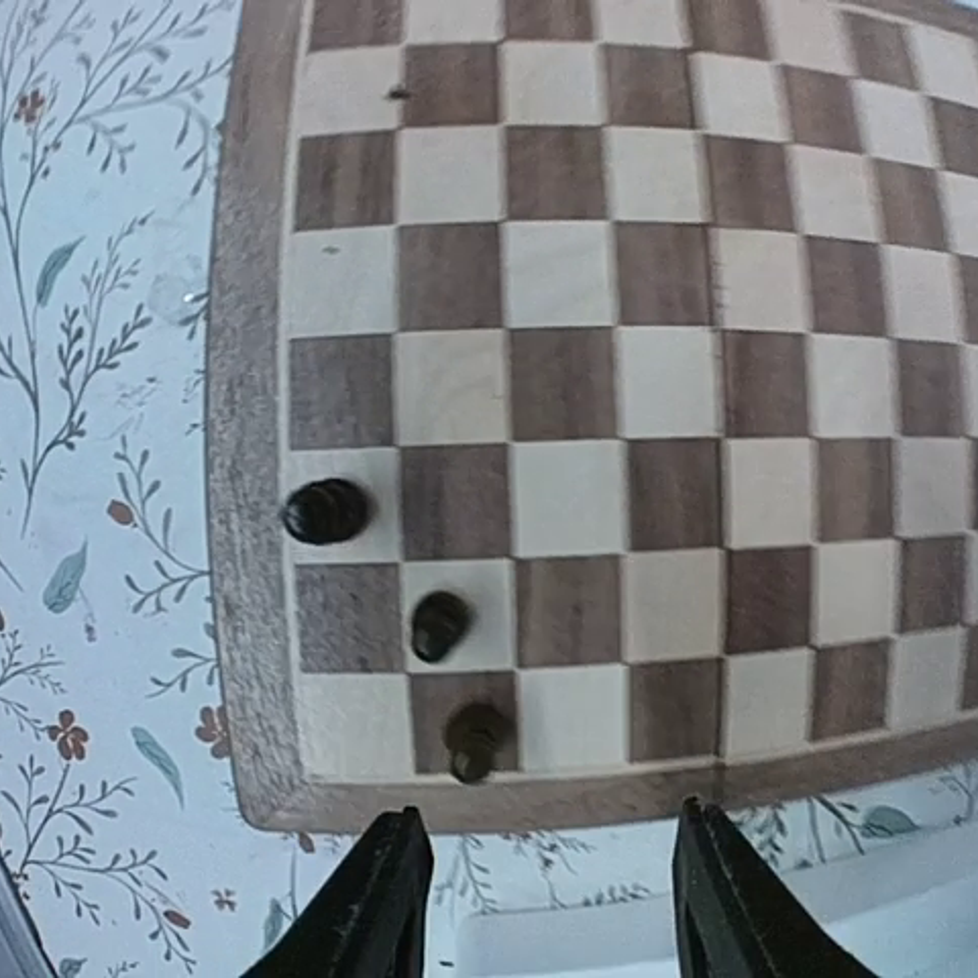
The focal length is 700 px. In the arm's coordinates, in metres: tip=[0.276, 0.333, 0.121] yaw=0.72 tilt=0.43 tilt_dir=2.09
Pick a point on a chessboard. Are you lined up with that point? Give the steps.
Chessboard: at (650, 304)
Spot straight below the gripper: (515, 672)
Gap right in the image ≈ 0.040 m
Gap up in the image ≈ 0.100 m
Image right, in the arm's axes = (cos(yaw), sin(yaw)) = (cos(0.72), sin(0.72)) = (0.752, 0.659)
Image up, in the arm's axes = (-sin(yaw), cos(yaw)) = (-0.659, 0.752)
Move = gap right · image right + gap up · image up = 0.040 · (0.752, 0.659) + 0.100 · (-0.659, 0.752) = (-0.036, 0.102) m
Target = tip + move = (0.276, 0.333) + (-0.036, 0.102) = (0.240, 0.435) m
Length of the move = √((-0.036)² + 0.102²) = 0.108 m
Lined up (within 0.02 m)? 0.108 ≥ 0.02, so no
